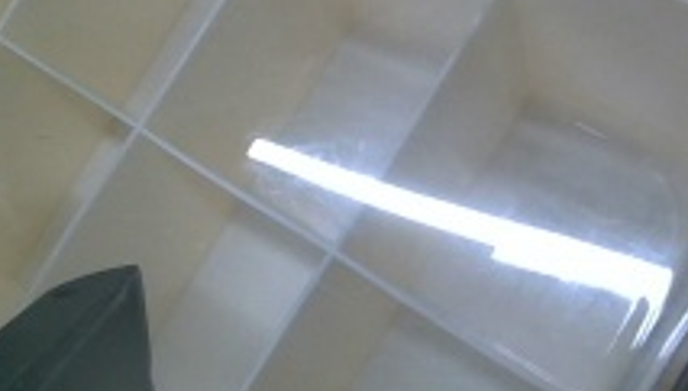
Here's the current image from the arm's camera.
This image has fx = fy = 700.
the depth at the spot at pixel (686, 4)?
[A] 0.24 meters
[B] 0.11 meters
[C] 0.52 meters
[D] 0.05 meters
[B]
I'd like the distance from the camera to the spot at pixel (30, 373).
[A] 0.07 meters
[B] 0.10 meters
[A]
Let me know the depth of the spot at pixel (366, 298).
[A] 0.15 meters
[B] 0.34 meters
[A]
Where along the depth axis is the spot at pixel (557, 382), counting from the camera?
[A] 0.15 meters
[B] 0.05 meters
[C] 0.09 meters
[A]
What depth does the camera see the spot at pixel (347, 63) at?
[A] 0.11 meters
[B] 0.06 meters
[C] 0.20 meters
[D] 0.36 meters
[C]
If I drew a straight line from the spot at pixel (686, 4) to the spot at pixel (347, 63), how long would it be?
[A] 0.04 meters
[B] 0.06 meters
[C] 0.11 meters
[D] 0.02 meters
[C]
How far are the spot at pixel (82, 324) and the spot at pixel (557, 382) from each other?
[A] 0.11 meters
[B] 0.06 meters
[A]
